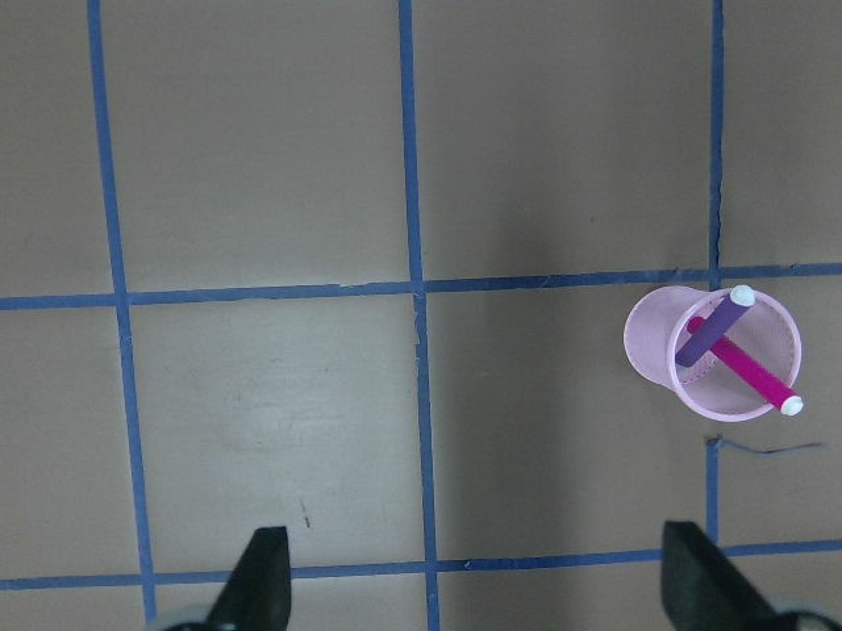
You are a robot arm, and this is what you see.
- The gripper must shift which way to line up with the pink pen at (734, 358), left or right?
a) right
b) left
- a) right
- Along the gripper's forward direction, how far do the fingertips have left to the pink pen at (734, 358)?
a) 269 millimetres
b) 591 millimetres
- a) 269 millimetres
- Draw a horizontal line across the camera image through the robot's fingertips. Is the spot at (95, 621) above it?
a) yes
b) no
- b) no
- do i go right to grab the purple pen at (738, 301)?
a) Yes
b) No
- a) Yes
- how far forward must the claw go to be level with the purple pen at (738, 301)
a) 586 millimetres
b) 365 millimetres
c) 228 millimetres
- c) 228 millimetres
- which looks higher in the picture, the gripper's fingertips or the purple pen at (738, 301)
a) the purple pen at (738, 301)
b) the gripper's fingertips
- a) the purple pen at (738, 301)
